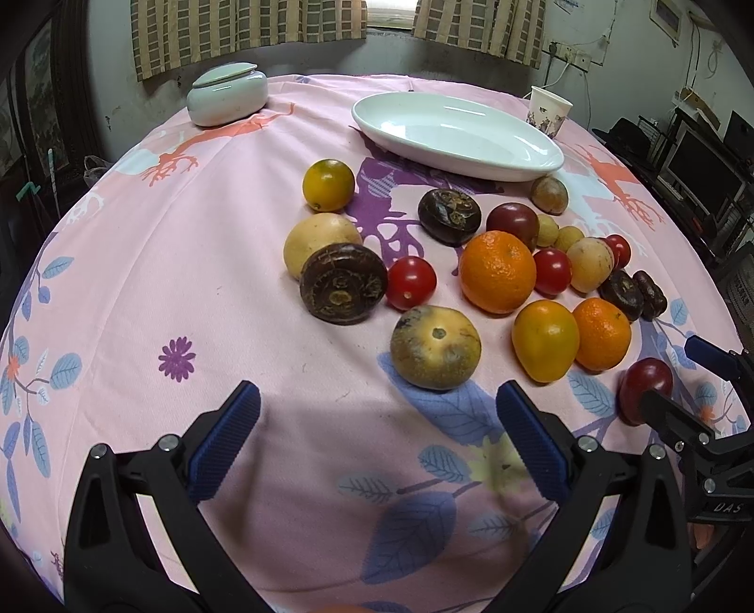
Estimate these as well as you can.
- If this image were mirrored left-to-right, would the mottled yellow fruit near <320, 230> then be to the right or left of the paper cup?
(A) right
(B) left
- (A) right
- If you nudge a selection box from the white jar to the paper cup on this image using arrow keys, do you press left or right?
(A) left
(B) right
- (B) right
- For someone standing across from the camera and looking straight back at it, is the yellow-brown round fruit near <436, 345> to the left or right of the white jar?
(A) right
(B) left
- (B) left
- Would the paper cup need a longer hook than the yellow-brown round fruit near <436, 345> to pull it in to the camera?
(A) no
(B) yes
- (B) yes
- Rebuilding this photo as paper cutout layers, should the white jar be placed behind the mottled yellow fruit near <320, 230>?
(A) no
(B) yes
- (B) yes
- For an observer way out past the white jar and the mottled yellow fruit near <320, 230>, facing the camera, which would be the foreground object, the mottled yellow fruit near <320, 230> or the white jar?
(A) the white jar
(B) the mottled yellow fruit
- (A) the white jar
